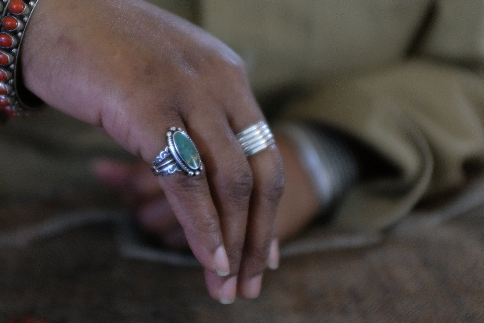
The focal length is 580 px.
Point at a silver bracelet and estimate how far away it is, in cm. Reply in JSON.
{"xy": [323, 159], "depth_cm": 42.9}
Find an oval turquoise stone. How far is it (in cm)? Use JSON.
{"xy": [186, 150], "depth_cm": 25.4}
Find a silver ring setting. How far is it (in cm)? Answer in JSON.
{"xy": [178, 155], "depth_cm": 25.3}
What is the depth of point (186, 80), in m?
0.266
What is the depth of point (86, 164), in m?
0.483
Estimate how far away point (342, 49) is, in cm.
49.3
